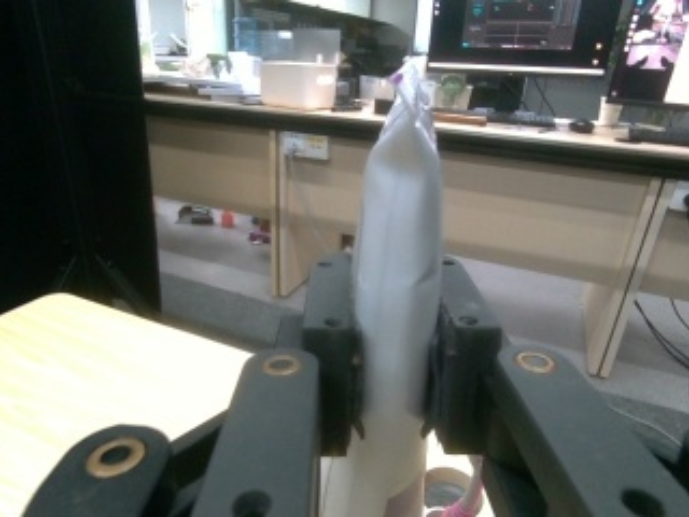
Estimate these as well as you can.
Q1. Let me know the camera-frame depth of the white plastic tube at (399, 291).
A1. 0.08 m

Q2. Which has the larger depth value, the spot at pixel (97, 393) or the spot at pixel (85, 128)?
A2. the spot at pixel (85, 128)

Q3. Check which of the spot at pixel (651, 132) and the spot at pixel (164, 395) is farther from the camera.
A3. the spot at pixel (651, 132)

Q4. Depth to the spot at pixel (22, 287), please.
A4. 1.33 m

